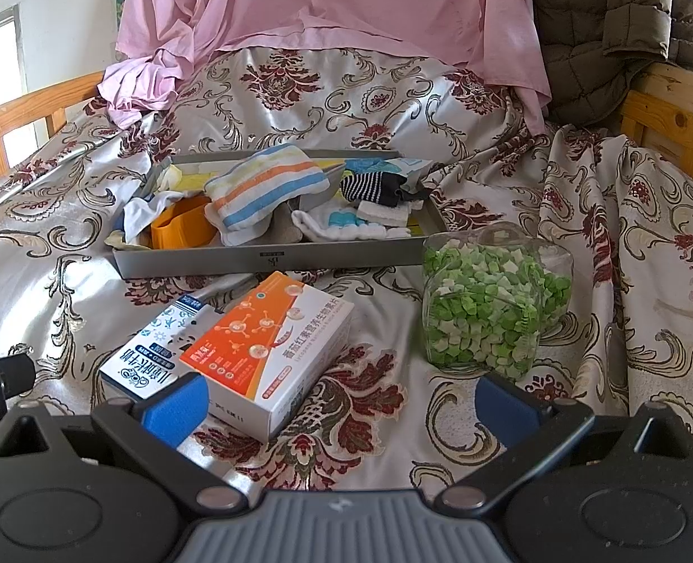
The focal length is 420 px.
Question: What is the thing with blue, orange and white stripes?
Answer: A folded striped cloth

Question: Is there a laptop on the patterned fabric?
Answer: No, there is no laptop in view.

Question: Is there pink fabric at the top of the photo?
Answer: Yes, there is.

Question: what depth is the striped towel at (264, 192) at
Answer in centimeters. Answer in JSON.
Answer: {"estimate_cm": 40.3}

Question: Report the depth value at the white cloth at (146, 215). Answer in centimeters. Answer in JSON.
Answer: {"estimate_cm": 38.6}

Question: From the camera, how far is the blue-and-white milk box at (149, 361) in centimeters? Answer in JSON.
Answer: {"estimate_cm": 27.5}

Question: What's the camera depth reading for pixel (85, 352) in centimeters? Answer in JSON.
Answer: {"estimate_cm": 29.8}

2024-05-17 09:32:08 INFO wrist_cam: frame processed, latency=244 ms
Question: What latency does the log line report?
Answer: 244 ms

